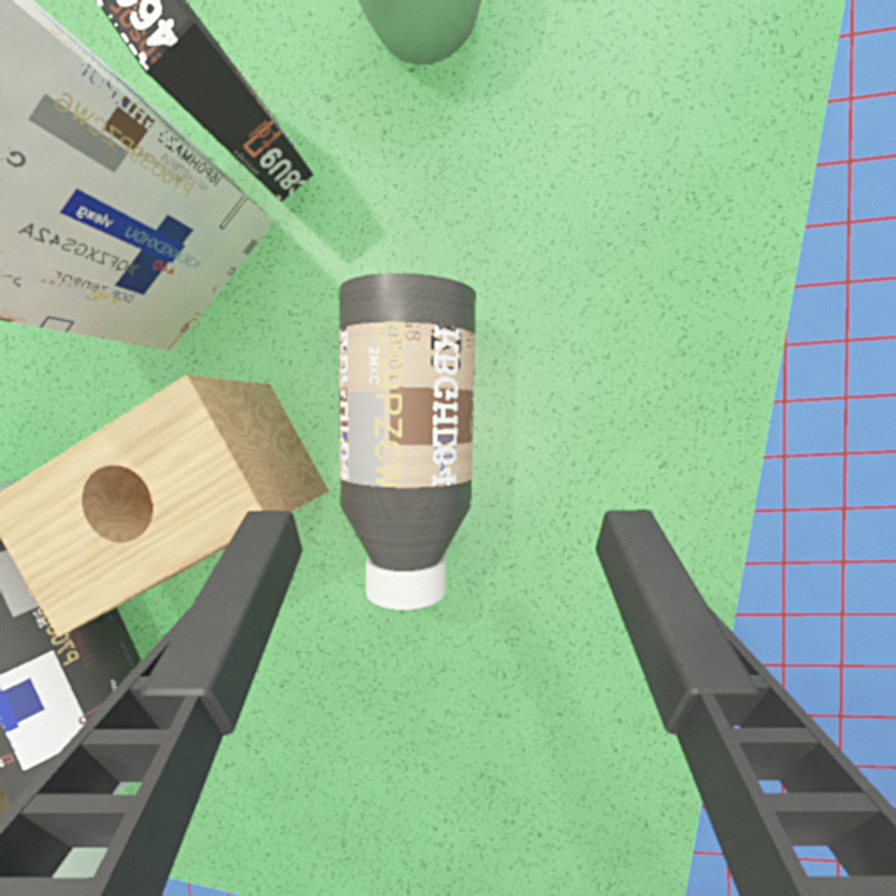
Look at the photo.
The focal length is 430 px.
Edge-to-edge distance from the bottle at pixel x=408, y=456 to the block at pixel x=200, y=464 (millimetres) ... 16
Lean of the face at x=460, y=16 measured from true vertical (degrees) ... 7
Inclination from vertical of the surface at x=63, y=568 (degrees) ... 90
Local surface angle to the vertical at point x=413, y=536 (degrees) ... 57
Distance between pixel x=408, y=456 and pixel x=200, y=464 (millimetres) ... 69
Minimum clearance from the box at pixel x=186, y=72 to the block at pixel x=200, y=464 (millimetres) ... 76
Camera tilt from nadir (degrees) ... 8
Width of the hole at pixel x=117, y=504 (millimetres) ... 27
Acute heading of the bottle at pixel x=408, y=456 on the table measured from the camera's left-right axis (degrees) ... 89
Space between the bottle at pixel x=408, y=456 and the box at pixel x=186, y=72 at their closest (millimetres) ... 57
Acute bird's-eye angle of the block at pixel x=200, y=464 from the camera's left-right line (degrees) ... 29
